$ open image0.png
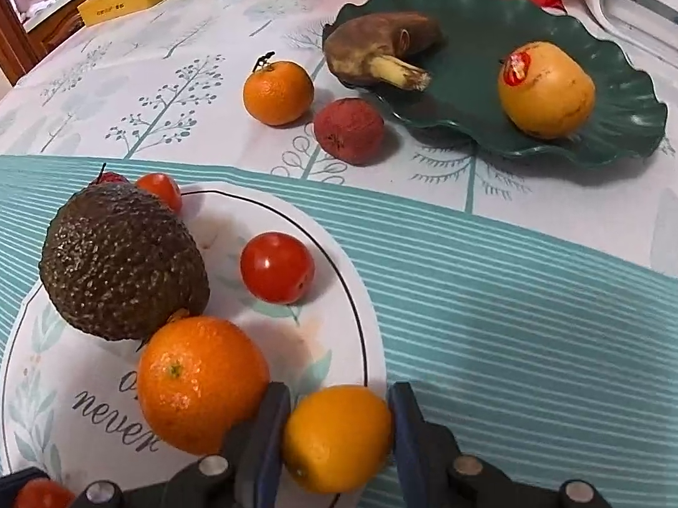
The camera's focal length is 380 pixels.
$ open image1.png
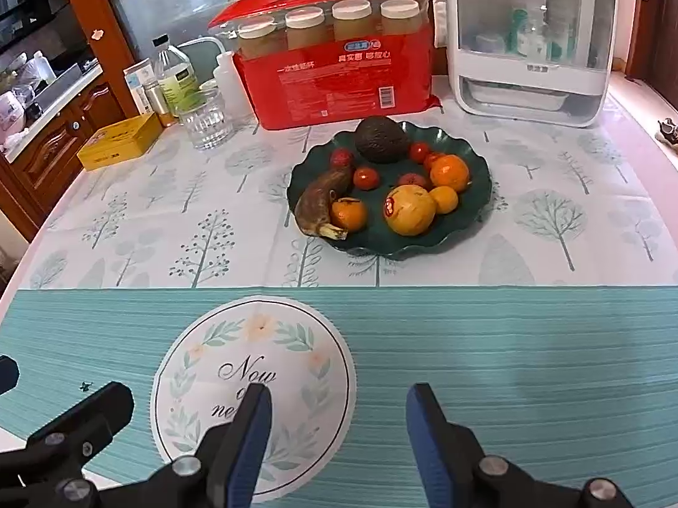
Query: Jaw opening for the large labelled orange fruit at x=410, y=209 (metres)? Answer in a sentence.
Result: Edge to edge, the large labelled orange fruit at x=410, y=209 spans 0.054 metres.
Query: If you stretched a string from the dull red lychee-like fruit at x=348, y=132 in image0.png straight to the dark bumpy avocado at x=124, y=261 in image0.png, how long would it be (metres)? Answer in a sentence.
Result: The segment joining the dull red lychee-like fruit at x=348, y=132 in image0.png and the dark bumpy avocado at x=124, y=261 in image0.png has a length of 0.111 metres.
